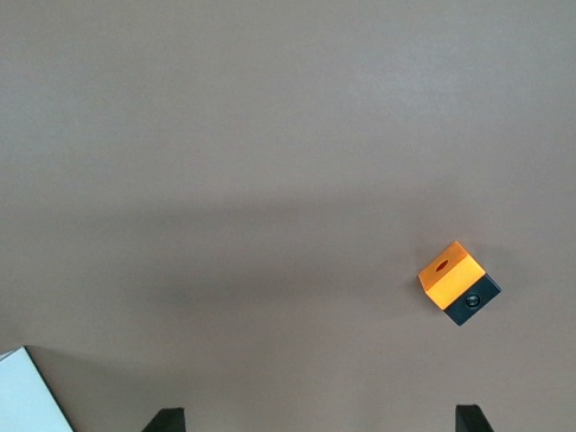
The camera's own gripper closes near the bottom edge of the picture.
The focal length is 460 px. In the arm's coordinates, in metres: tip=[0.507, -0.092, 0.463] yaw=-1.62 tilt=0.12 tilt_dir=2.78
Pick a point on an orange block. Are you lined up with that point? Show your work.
Orange block: pixel (455, 270)
Where the gripper would land: (352, 208)
Gap right in the image ≈ 0.127 m
Gap up in the image ≈ -0.065 m
Image right, in the arm's axes = (cos(yaw), sin(yaw)) = (cos(-1.62), sin(-1.62)) = (-0.049, -0.999)
Image up, in the arm's axes = (-sin(yaw), cos(yaw)) = (0.999, -0.049)
Move = gap right × image right + gap up × image up = 0.127 × (-0.049, -0.999) + (-0.065) × (0.999, -0.049) = (-0.071, -0.124) m
New position = tip + move = (0.507, -0.092) + (-0.071, -0.124) = (0.436, -0.216) m
Distance to move = √((-0.071)² + (-0.124)²) = 0.143 m
Lined up (within 0.02 m)? 0.143 ≥ 0.02, so no
